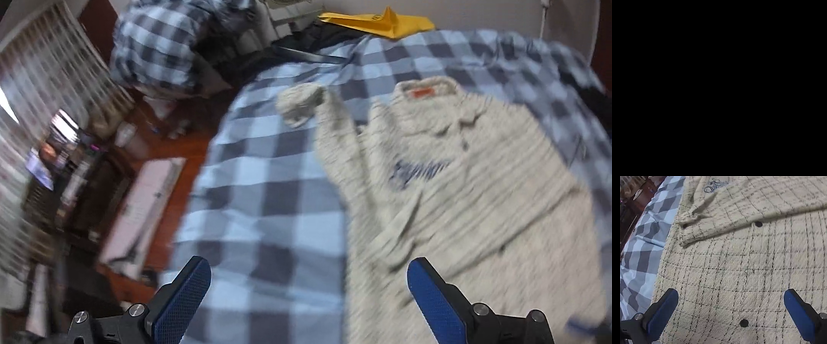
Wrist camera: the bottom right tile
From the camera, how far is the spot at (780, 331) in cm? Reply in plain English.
The picture puts the spot at (780, 331) at a depth of 12.7 cm.

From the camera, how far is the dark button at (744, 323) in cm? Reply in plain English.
The picture puts the dark button at (744, 323) at a depth of 15.0 cm.

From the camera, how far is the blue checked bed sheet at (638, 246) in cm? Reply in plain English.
The picture puts the blue checked bed sheet at (638, 246) at a depth of 34.3 cm.

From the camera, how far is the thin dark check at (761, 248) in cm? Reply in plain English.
The picture puts the thin dark check at (761, 248) at a depth of 17.5 cm.

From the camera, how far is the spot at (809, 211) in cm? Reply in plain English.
The picture puts the spot at (809, 211) at a depth of 15.9 cm.

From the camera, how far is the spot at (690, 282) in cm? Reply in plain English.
The picture puts the spot at (690, 282) at a depth of 20.5 cm.

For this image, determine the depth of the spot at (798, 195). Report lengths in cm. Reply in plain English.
The depth at the spot at (798, 195) is 17.2 cm.

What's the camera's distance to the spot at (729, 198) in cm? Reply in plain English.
As far as I can tell, the spot at (729, 198) is 23.2 cm from the camera.

